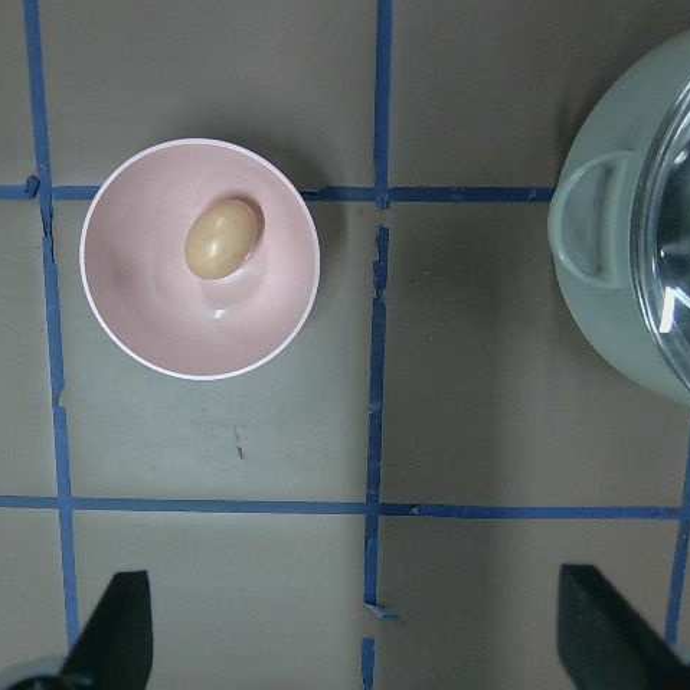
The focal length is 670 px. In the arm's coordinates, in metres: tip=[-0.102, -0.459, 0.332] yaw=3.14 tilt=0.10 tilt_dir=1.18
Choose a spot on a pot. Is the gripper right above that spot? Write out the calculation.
Pot: pixel (604, 287)
Going straight down, the gripper lands at: (331, 336)
Error right in the image ≈ 0.149 m
Error up in the image ≈ 0.046 m
Image right, in the arm's axes = (cos(yaw), sin(yaw)) = (cos(3.14), sin(3.14)) = (-1.000, 0.002)
Image up, in the arm's axes = (-sin(yaw), cos(yaw)) = (-0.002, -1.000)
Move = error right * image right + error up * image up = 0.149 * (-1.000, 0.002) + 0.046 * (-0.002, -1.000) = (-0.149, -0.046) m
Goal = tip + move = (-0.102, -0.459) + (-0.149, -0.046) = (-0.251, -0.505) m
Length of the move = sqrt((-0.149)^2 + (-0.046)^2) = 0.156 m
Lined up (within 0.02 m)? 0.156 >= 0.02, so no
